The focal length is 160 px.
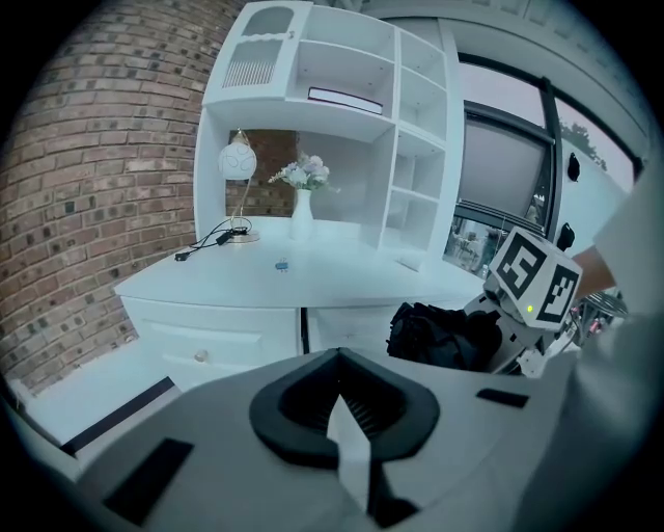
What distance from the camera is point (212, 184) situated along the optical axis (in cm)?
48.4

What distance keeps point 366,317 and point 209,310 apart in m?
0.295

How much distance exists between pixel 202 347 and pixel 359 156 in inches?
46.56

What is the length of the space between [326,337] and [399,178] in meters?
0.857

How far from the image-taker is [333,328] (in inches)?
12.83

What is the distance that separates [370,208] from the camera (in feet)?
2.224

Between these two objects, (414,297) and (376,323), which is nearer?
(414,297)

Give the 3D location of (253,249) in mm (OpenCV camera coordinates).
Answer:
(-252, -62, 448)

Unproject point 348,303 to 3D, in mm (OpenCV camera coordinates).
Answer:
(21, 57, 261)

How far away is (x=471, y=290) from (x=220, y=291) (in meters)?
0.580

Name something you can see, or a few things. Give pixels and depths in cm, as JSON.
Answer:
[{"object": "umbrella", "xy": [441, 333], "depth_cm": 13.1}]

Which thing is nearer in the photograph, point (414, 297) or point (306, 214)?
point (414, 297)

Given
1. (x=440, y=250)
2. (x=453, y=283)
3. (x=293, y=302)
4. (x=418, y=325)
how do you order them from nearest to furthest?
(x=418, y=325) → (x=293, y=302) → (x=453, y=283) → (x=440, y=250)

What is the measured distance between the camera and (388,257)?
21.15 inches

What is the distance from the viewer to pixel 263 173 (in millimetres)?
855

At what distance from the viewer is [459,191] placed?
3.023 ft

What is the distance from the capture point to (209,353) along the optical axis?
9.13 inches

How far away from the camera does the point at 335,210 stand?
3.483 ft
